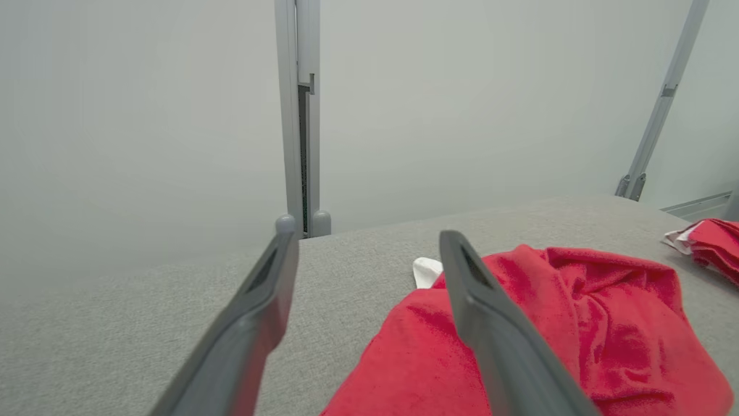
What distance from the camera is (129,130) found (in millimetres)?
538

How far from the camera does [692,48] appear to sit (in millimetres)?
903

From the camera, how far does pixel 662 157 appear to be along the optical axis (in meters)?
1.06

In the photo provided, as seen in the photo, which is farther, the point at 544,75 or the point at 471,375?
the point at 544,75

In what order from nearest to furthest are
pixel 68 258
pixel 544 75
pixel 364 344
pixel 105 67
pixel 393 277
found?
pixel 364 344
pixel 393 277
pixel 105 67
pixel 68 258
pixel 544 75

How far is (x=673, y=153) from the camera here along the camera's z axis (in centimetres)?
107.6

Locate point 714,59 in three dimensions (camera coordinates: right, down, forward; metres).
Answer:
(0.975, -0.423, 0.949)

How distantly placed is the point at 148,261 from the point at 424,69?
0.61 m

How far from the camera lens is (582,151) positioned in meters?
0.94

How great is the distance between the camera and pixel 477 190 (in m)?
0.86

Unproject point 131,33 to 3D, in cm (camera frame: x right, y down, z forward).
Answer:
(-32.7, -24.0, 48.9)

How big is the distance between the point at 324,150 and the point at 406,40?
0.25 m

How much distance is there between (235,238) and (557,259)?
1.962 ft

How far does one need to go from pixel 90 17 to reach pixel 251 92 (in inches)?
8.75

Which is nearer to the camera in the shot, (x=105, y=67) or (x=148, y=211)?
(x=105, y=67)

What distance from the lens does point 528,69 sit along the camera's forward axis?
758mm

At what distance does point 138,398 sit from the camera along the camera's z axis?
20.5 cm

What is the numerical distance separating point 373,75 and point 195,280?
470mm

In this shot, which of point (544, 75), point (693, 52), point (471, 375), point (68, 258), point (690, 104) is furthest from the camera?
point (690, 104)

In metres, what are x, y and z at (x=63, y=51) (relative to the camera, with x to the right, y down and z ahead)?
(-0.408, -0.209, 0.468)

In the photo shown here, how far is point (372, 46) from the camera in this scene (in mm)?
618

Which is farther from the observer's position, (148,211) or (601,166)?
(601,166)

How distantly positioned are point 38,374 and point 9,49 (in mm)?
458
